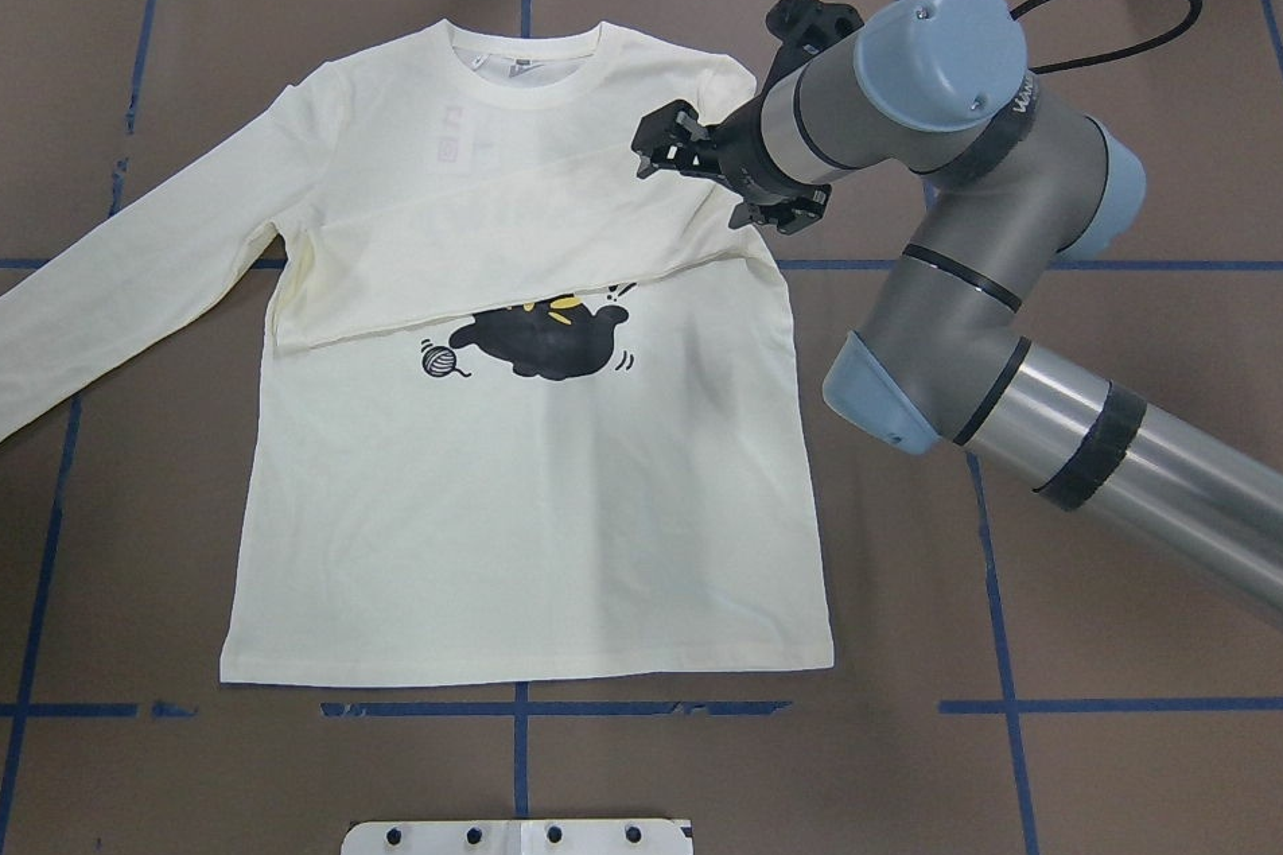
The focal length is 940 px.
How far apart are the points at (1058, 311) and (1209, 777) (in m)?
0.41
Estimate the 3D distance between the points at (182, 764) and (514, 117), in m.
0.65
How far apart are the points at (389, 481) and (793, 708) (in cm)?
38.6
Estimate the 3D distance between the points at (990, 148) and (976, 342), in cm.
10.9
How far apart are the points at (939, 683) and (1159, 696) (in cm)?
18.0
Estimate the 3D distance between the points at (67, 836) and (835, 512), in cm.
66.7
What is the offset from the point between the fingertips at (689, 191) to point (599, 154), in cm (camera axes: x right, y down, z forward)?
-6.7, -6.7, 15.1
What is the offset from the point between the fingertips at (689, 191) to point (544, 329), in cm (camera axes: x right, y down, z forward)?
-12.2, 11.0, 8.9
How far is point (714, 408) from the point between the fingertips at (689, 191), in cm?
19.5
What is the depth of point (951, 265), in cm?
54.7
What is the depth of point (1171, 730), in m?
0.76
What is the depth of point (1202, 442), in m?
0.52
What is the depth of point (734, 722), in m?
0.76
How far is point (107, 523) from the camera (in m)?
0.81
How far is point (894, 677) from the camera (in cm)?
76.9
